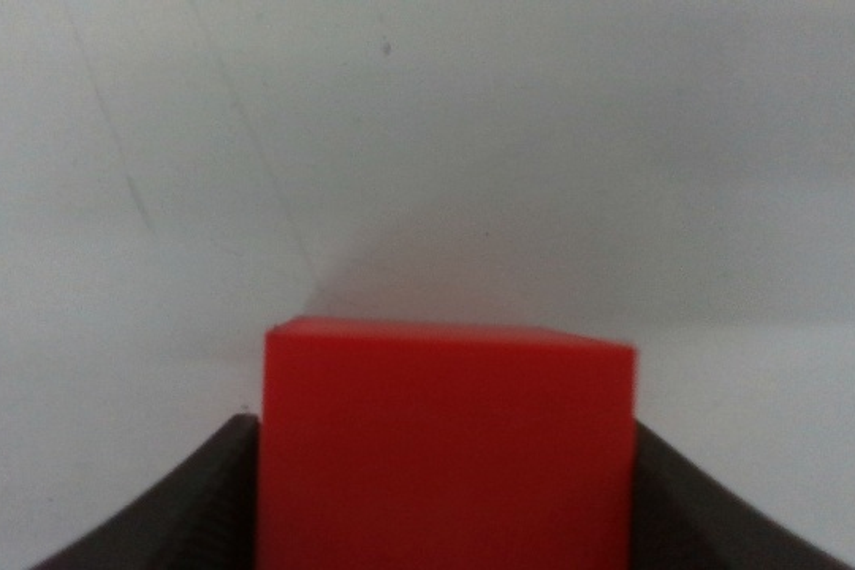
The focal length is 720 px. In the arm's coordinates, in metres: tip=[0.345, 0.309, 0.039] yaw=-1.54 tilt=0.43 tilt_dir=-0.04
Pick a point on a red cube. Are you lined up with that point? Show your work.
Red cube: pixel (447, 444)
Where the gripper would land: (428, 474)
Offset right in the image ~ 0.000 m
Offset up in the image ~ 0.008 m
Image right, in the arm's axes = (cos(yaw), sin(yaw)) = (cos(-1.54), sin(-1.54)) = (0.031, -1.000)
Image up, in the arm's axes = (-sin(yaw), cos(yaw)) = (1.000, 0.031)
Move = offset right * image right + offset up * image up = 0.000 * (0.031, -1.000) + 0.008 * (1.000, 0.031) = (0.008, 0.000) m
Target = tip + move = (0.345, 0.309) + (0.008, 0.000) = (0.353, 0.309) m
Distance to move = sqrt(0.008**2 + 0.000**2) = 0.008 m
Lined up (within 0.02 m)? 0.008 < 0.02, so yes
